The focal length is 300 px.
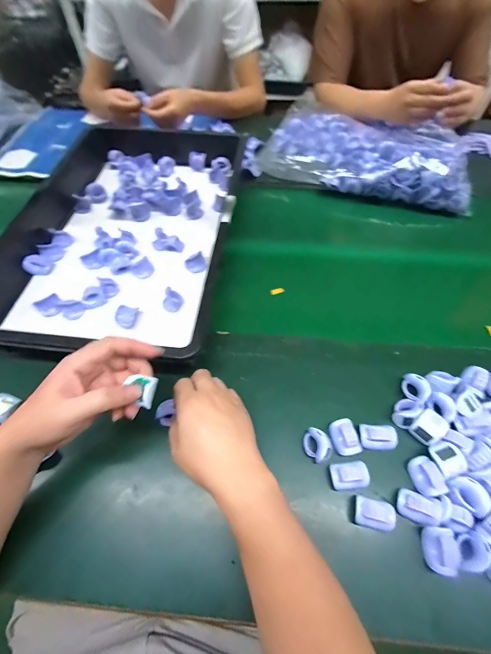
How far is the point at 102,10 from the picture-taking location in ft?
2.721

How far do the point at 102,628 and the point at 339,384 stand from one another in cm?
45.6

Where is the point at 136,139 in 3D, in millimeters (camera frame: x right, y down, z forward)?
(-254, -439, 711)

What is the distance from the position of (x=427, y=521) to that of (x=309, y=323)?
0.494m

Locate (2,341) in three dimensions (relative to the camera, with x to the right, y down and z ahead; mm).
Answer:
(-307, 19, 384)

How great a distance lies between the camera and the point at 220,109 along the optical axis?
80.8cm

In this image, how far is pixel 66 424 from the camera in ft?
0.916

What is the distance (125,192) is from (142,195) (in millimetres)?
61

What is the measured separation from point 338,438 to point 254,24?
1.031 m

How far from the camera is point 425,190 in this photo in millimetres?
620

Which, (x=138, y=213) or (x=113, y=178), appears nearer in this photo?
(x=138, y=213)

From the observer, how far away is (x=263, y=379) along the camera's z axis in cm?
45.1

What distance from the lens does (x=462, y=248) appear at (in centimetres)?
68.3

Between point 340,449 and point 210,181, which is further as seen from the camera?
point 210,181

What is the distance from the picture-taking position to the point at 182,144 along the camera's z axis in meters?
0.723

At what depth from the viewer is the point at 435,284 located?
27.60 inches

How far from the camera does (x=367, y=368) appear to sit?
17.19 inches

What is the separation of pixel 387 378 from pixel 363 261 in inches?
15.72

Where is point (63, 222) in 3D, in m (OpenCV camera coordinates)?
(-0.369, -0.212, 0.617)

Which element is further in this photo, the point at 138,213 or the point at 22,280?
the point at 138,213

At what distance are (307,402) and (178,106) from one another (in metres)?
0.740

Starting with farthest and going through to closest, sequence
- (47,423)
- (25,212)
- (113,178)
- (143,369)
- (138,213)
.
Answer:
1. (113,178)
2. (138,213)
3. (25,212)
4. (143,369)
5. (47,423)

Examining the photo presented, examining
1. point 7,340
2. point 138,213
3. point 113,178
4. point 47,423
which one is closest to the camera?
point 47,423
